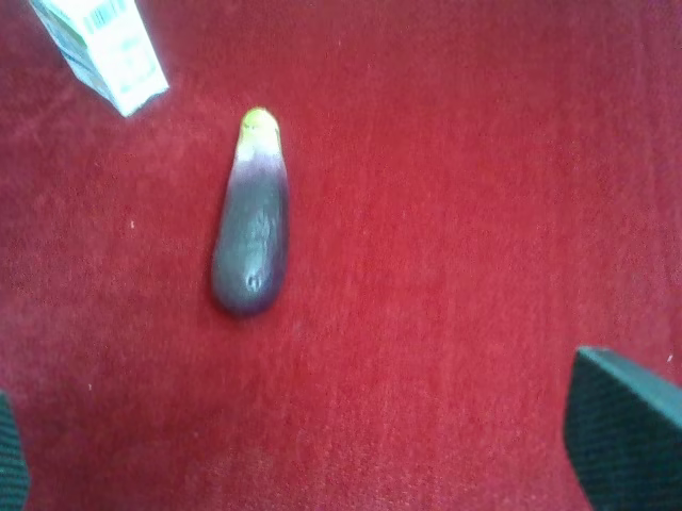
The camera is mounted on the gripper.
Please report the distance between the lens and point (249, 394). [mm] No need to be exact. Approximately 373 millimetres.
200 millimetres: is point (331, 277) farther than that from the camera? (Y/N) Y.
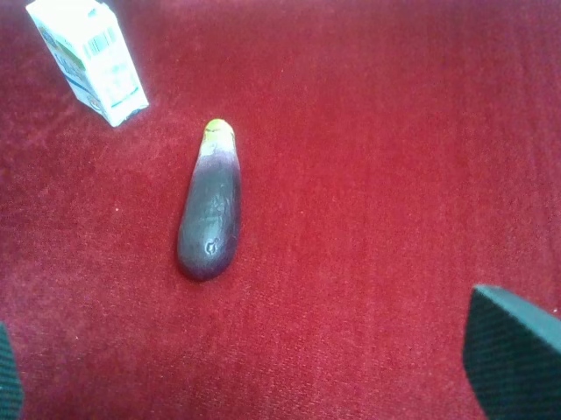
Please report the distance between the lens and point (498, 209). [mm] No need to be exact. Approximately 415 millimetres.
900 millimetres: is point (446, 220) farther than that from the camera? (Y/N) N.
